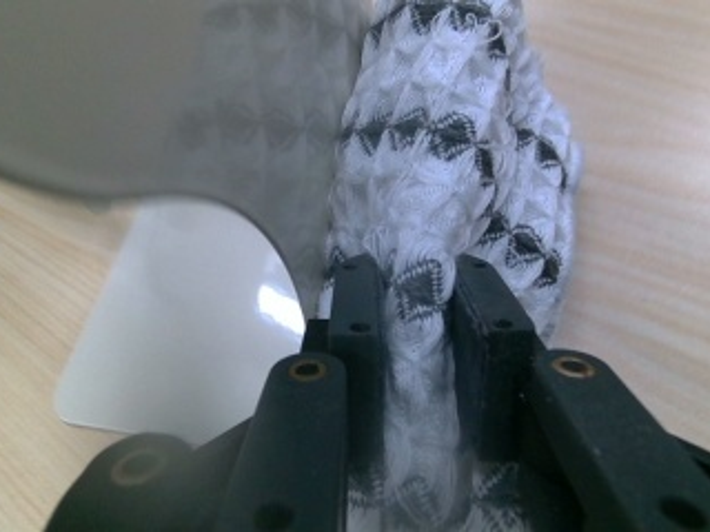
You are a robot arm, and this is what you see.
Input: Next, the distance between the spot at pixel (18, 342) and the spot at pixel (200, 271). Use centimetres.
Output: 6.4 centimeters
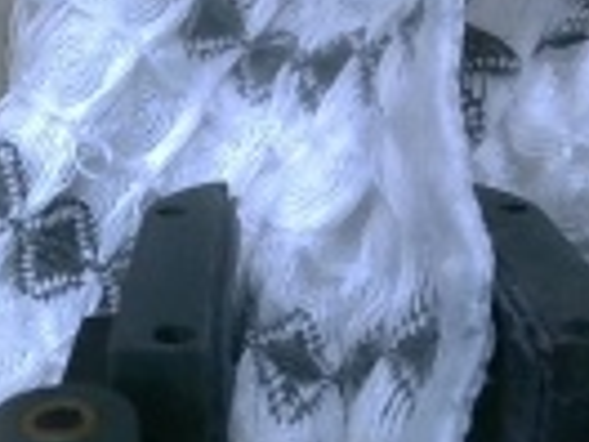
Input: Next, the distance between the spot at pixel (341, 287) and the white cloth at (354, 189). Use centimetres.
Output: 1.6 centimeters
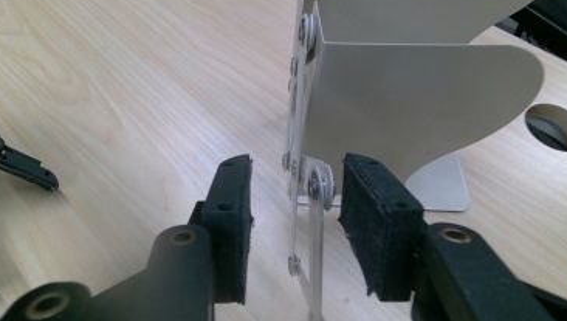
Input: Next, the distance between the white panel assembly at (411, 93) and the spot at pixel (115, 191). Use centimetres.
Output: 21.7 centimeters
